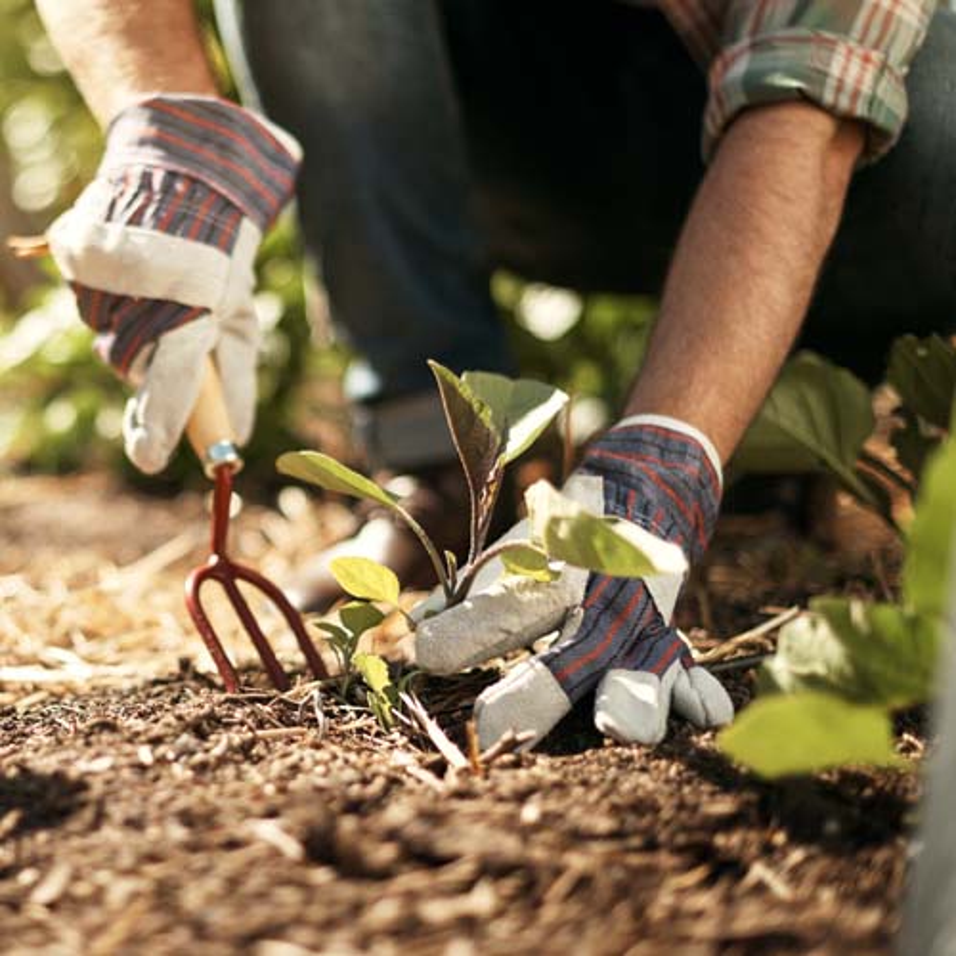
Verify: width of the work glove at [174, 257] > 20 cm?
no

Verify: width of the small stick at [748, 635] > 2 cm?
no

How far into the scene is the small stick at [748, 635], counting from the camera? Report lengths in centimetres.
108.0 cm

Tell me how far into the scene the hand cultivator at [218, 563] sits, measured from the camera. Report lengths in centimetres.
105.5 cm

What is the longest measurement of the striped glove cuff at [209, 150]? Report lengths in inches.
4.4 in

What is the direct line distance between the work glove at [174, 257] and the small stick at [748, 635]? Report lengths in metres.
0.403 m

